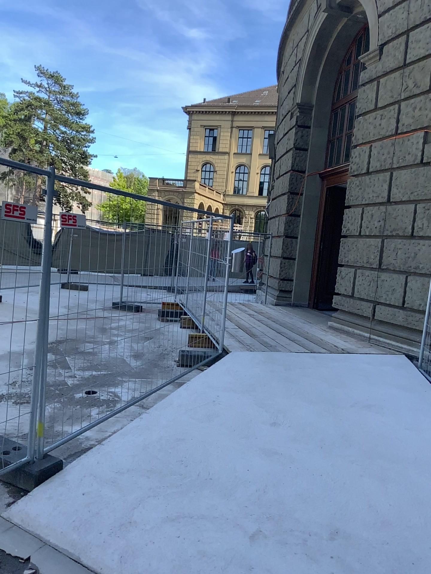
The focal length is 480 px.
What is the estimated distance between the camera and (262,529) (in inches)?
102

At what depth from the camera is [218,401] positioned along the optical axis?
14.3ft

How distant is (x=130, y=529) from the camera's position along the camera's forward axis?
2539 millimetres

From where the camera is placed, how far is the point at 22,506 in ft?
8.65

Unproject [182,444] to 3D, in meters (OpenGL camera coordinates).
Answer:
(-0.24, -1.19, -3.47)

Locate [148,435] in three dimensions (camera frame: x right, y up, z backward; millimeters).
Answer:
(-499, -1158, -3580)

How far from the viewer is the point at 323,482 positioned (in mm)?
3086

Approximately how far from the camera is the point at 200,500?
9.27 ft

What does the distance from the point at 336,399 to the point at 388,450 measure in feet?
3.28

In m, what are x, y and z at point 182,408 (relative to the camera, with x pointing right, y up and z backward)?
(-0.28, -1.11, -4.14)

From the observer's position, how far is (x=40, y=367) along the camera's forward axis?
3.01m

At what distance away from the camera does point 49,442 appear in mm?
3502

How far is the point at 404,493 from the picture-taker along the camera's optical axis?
119 inches

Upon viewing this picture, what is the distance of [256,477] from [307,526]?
0.52 m
